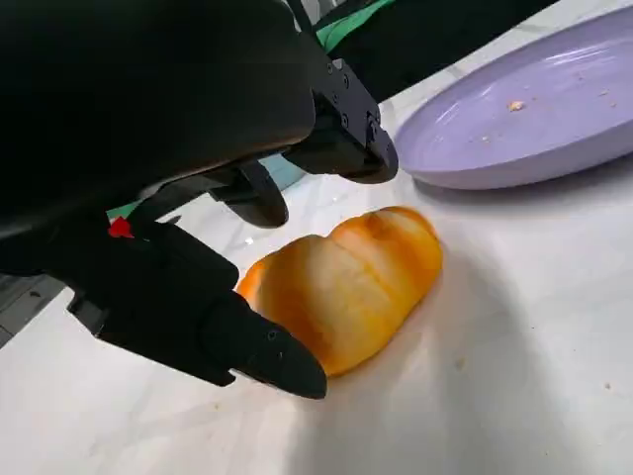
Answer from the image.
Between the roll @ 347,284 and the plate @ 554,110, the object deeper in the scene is the plate.
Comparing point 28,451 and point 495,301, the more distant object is point 28,451.
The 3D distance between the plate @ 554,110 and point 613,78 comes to 4 cm.
